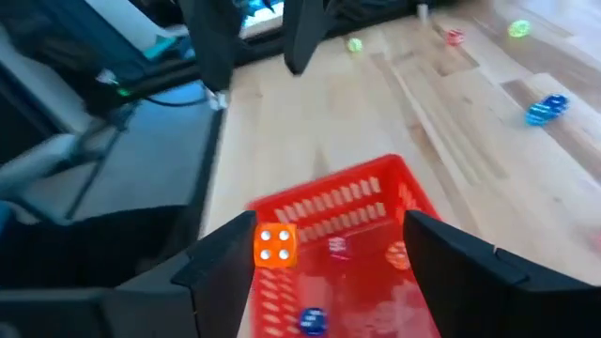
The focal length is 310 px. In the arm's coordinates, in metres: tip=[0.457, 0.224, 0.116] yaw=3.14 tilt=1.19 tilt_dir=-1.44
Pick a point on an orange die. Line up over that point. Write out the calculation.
Orange die: at (274, 246)
Where the gripper would land: (386, 330)
Error right in the picture ≈ -0.022 m
Error up in the picture ≈ -0.009 m (measured in the arm's xy plane; from this camera angle, the point appears above the landing spot)
Picture right, in the arm's axes = (cos(yaw), sin(yaw)) = (cos(3.14), sin(3.14)) = (-1.000, 0.002)
Picture up, in the arm's axes = (-sin(yaw), cos(yaw)) = (-0.002, -1.000)
Move = error right × picture right + error up × picture up = -0.022 × (-1.000, 0.002) + (-0.009) × (-0.002, -1.000) = (0.022, 0.009) m
Goal = tip + move = (0.457, 0.224) + (0.022, 0.009) = (0.479, 0.233) m
Distance to move = √(0.022² + 0.009²) = 0.024 m
Lined up to begin with (within 0.02 m)? 0.024 ≥ 0.02, so no
